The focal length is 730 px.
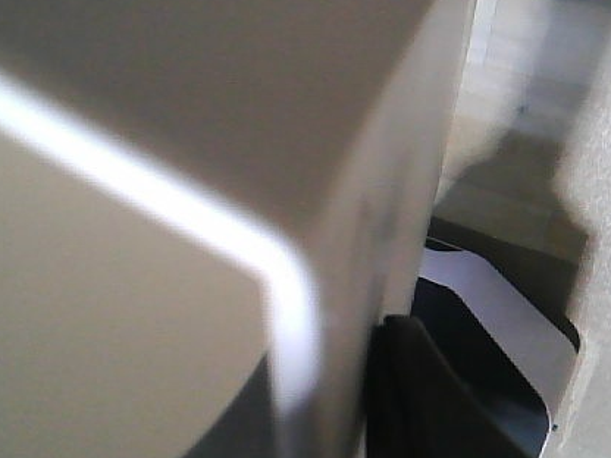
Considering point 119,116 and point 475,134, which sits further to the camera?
point 475,134

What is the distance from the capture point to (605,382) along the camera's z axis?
84.2 cm

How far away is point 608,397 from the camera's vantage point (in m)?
0.846

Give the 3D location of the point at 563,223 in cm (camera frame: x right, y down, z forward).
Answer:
(28.7, -0.6, 79.8)

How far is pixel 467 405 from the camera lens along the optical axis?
8.9 centimetres

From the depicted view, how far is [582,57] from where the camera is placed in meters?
0.719

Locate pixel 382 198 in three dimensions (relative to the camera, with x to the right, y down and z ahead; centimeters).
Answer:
(1.2, -0.5, 11.2)

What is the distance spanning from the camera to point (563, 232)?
80.3 cm

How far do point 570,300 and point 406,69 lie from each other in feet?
2.590

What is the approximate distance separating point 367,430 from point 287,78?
0.046 m

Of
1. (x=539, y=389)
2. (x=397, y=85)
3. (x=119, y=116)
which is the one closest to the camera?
(x=119, y=116)

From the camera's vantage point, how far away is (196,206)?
6.7 cm

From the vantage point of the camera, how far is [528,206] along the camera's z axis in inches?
32.18

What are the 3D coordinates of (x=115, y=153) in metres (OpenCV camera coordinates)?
(-0.020, -0.008, 0.079)

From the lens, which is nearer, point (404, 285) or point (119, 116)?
point (119, 116)

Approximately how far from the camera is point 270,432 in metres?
0.083

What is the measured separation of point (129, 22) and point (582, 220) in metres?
0.765

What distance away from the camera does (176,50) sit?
91 mm

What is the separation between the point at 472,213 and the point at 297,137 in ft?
2.664

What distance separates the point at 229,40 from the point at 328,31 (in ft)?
0.048

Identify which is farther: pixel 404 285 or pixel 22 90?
pixel 404 285

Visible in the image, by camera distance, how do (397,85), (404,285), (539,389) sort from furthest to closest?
(539,389) > (404,285) > (397,85)
